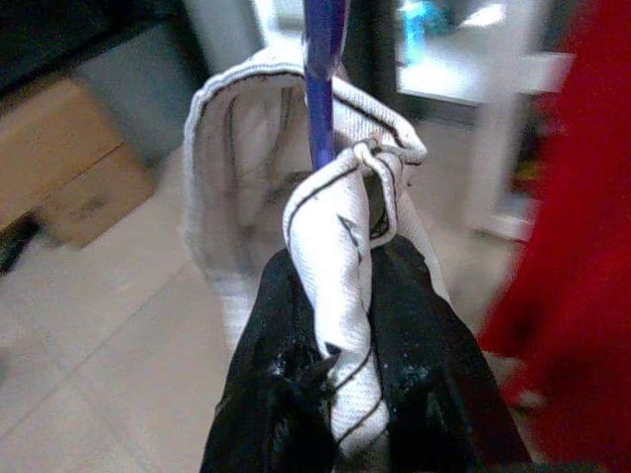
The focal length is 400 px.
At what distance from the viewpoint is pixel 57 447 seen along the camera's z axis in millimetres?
864

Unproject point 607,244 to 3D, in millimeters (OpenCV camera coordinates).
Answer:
(232, 6, 313)

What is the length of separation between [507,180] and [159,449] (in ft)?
3.087

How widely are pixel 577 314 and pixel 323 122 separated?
1.312 feet

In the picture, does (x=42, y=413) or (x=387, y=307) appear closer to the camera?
(x=387, y=307)

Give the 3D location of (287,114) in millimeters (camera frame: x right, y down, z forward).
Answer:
(-7, -31, 99)

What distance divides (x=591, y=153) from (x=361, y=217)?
33.1 centimetres

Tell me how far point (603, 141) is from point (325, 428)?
0.334 m

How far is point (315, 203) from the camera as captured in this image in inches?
2.50

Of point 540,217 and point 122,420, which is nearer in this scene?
point 540,217

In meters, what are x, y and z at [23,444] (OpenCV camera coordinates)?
(-0.644, 0.459, 0.882)

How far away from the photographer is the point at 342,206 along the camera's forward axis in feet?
0.207

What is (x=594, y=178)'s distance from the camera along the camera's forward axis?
0.314 m

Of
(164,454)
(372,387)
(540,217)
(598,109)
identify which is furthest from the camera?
(164,454)

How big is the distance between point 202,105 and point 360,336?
58mm

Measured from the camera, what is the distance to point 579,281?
1.177ft

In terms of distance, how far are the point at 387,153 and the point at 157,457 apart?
0.937 meters

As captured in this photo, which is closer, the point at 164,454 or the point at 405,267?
the point at 405,267

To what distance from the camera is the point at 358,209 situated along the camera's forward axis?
64 mm

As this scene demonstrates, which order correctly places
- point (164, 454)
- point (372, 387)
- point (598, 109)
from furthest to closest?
point (164, 454), point (598, 109), point (372, 387)

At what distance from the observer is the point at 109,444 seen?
0.848 meters

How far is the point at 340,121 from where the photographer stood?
0.080 m

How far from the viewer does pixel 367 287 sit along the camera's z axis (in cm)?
6.5
